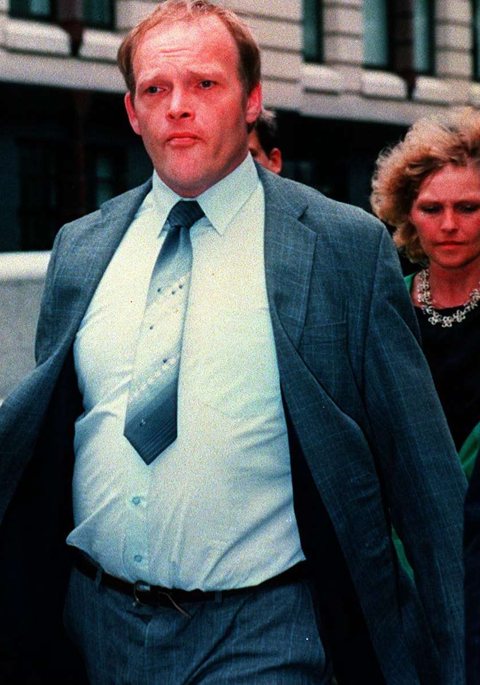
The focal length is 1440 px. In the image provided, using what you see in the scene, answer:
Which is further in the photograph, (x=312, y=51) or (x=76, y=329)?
(x=312, y=51)

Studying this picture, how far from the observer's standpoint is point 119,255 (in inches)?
102

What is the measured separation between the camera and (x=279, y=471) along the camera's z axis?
2.36m

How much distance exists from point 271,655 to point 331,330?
54 cm

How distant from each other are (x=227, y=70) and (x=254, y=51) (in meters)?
0.08

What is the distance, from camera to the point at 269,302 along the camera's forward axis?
93.7 inches

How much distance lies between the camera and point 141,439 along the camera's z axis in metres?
2.36

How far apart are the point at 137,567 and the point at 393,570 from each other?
0.44 metres

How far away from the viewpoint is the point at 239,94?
252cm

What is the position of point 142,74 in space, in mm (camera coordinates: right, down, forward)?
(-170, -469, 2525)

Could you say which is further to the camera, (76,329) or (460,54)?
(460,54)

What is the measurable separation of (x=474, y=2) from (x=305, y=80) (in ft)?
1.52

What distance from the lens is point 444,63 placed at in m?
3.54

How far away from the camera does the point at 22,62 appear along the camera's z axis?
3.50 m

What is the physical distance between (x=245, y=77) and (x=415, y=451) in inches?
28.5

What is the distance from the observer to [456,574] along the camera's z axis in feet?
7.83

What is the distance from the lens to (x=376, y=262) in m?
2.43

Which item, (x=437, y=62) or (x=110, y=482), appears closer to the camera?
(x=110, y=482)

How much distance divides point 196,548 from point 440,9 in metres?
1.79

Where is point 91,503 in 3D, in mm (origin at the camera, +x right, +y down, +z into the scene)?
(-254, 275, 2457)

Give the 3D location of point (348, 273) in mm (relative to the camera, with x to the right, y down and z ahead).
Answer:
(182, -115, 2423)
